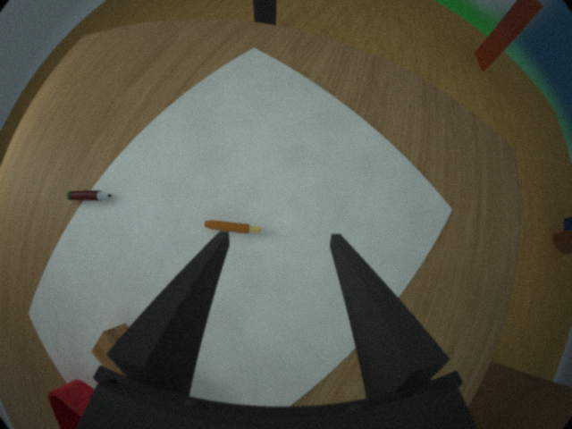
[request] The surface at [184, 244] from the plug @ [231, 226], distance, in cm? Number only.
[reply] 5.2
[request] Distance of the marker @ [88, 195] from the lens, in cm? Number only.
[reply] 18.1
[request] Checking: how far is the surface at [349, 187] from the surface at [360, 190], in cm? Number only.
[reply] 1.2
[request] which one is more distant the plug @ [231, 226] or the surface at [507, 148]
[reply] surface at [507, 148]
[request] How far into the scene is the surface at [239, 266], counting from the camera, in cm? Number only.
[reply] 18.8
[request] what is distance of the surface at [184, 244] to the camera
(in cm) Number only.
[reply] 18.9
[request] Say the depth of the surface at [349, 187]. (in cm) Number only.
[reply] 20.6
